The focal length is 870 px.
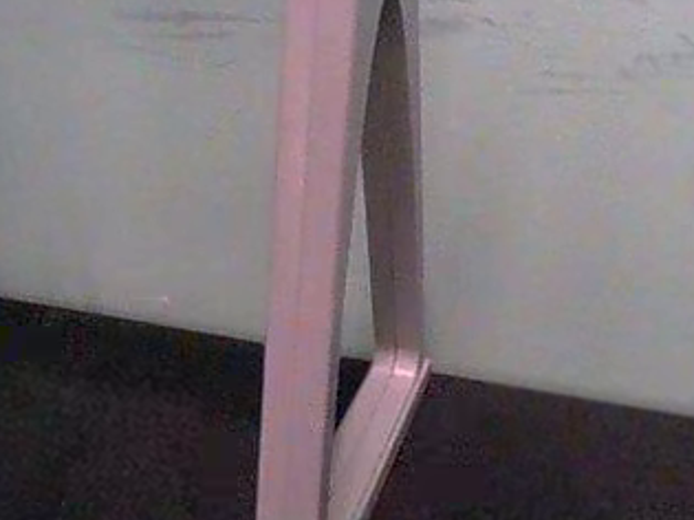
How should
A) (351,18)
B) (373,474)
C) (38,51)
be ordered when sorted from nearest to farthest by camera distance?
(351,18)
(373,474)
(38,51)

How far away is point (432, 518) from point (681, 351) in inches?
5.68

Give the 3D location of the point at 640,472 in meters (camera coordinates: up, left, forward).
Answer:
(-0.088, -0.121, 0.353)

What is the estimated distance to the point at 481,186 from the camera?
385 mm

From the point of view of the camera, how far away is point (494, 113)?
372 mm

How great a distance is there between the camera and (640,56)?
1.143 ft

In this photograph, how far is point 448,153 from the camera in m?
0.384

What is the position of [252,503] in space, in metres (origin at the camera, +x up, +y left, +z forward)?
(-0.096, 0.037, 0.336)

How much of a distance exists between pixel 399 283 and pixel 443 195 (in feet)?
0.165

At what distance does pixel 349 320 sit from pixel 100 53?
0.574 ft

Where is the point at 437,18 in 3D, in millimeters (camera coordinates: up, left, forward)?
(98, -37, 364)

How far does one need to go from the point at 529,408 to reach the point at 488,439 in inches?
1.26

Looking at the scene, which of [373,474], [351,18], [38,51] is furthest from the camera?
[38,51]

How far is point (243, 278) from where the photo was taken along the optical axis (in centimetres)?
44.6

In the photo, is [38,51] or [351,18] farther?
[38,51]

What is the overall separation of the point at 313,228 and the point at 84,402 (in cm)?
20.1

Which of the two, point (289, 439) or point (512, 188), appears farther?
point (512, 188)

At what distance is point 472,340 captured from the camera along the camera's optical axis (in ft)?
1.357

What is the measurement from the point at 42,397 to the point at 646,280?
11.02 inches

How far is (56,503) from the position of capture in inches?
13.21

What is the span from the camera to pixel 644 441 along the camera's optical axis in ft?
1.217

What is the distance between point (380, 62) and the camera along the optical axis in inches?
11.64

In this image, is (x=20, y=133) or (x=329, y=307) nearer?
(x=329, y=307)
